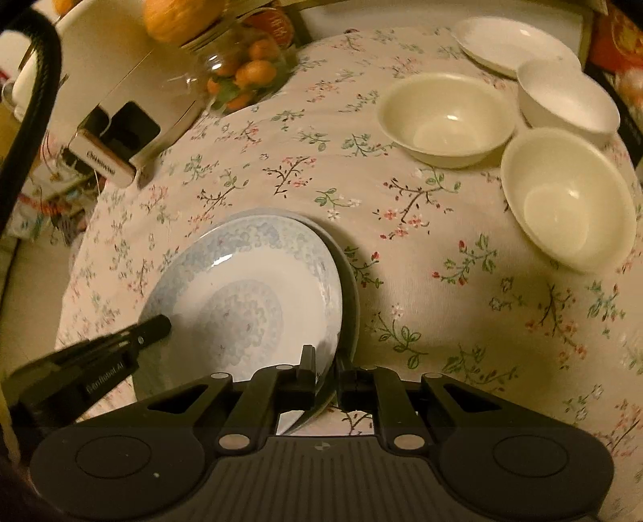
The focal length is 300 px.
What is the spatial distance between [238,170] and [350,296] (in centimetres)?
21.5

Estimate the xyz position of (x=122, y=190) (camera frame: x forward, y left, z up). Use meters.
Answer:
(0.392, 0.331, 0.151)

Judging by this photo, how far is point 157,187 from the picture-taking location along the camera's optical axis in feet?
1.134

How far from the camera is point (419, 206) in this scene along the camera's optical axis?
22.3 cm

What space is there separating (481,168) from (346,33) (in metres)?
0.336

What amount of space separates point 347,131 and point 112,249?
0.352 m

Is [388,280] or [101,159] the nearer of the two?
[388,280]

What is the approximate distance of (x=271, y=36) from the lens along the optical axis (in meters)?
0.298

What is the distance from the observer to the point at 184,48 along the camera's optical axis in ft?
0.824

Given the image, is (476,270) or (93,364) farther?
(476,270)

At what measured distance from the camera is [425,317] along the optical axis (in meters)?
0.195

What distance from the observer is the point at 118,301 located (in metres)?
0.309

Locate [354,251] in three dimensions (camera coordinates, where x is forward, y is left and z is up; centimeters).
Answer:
(22.7, -2.3, 2.4)

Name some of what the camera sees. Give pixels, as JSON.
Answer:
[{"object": "small white plate", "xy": [510, 43]}, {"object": "white bowl", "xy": [568, 98]}]

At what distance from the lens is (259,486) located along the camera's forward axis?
0.140ft

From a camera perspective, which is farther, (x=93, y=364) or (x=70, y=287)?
(x=70, y=287)

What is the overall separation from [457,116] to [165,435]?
1.008ft

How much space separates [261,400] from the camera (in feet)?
0.241
